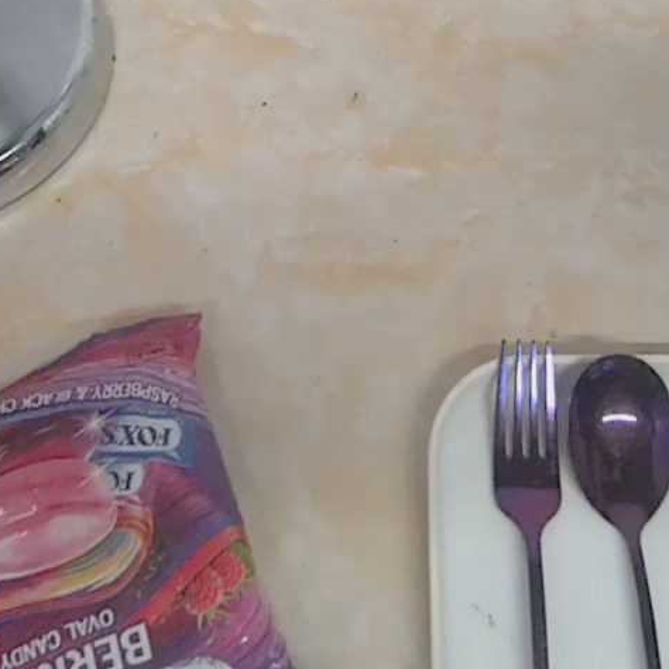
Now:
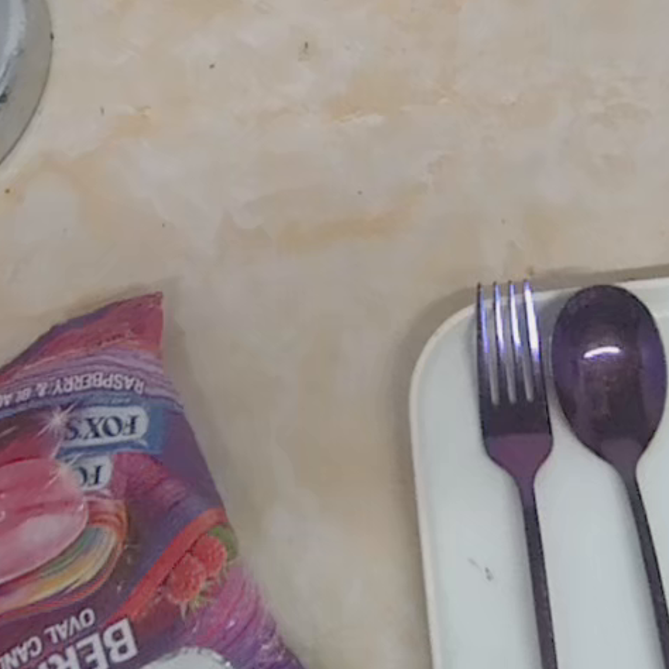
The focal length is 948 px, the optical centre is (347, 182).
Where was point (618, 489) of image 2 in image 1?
[622, 551]
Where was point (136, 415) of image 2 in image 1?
[169, 428]
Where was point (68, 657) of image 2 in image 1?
[85, 653]
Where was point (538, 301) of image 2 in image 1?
[559, 363]
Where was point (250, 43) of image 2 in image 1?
[302, 87]
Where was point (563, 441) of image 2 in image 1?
[572, 499]
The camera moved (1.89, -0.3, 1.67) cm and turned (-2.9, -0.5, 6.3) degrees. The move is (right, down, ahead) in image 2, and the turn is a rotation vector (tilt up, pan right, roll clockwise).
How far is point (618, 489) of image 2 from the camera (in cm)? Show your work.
In image 1: (622, 551)
Lens distortion: small, but non-square pixels can throw off triangulation
Depth ≈ 30.9 cm
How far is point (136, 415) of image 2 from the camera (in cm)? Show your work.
In image 1: (169, 428)
Lens distortion: small, but non-square pixels can throw off triangulation
Depth ≈ 30.0 cm
